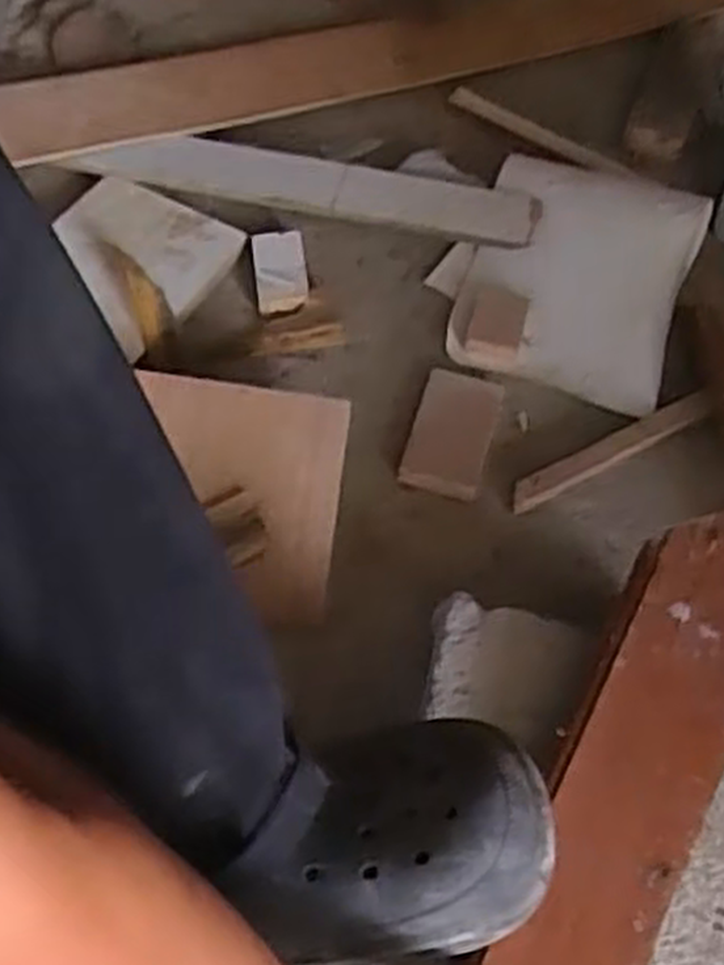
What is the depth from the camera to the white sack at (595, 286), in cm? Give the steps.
Edge pixels: (449, 279), (665, 343)
True size parallel to the image plane ≈ 17.8 cm
Size in pixels = √((665 − 449)² + (343 − 279)²) = 225 px
Focal length ≈ 1050 px
Distance = focal length × true size ÷ size in pixels = 1050 × 17.8 ÷ 225 = 83.1 cm
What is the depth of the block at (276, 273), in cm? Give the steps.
Edge pixels: (274, 231), (284, 313)
True size parallel to the image plane ≈ 6.6 cm
Size in pixels = √((284 − 274)² + (313 − 231)²) = 83 px
Distance = focal length × true size ÷ size in pixels = 1050 × 6.6 ÷ 83 = 83.5 cm
